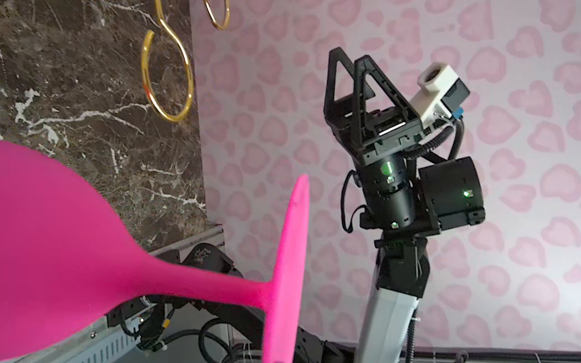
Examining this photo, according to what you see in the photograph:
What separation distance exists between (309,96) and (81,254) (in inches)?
31.36

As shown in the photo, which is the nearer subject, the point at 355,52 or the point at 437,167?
the point at 437,167

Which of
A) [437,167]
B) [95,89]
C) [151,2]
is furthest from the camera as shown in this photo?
[151,2]

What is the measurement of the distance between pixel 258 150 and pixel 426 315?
51.1 centimetres

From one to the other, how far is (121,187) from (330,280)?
51.6cm

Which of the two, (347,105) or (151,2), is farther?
(151,2)

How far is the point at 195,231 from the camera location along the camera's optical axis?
801mm

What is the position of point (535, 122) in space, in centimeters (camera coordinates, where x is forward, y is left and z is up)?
(77.4, -48.0, 11.1)

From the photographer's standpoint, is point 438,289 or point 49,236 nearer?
point 49,236

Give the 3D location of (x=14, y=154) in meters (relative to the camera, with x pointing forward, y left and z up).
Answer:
(0.124, 0.098, 0.009)

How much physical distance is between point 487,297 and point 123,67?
82.0 centimetres

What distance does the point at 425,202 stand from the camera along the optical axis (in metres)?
0.45

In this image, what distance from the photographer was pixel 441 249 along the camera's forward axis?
824 millimetres

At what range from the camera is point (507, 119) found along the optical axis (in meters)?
0.78

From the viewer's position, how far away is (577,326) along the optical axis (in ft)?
2.51

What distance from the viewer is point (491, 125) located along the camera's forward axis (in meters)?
0.79

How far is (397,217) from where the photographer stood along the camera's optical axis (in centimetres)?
46.1

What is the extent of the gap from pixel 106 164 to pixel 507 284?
791 mm

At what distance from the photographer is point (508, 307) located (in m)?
0.80

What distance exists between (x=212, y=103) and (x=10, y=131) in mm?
553

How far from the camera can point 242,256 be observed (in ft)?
3.08

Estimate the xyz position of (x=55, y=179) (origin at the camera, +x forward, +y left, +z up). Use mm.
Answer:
(124, 82, 1)

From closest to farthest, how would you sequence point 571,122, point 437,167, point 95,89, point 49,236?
point 49,236
point 437,167
point 95,89
point 571,122
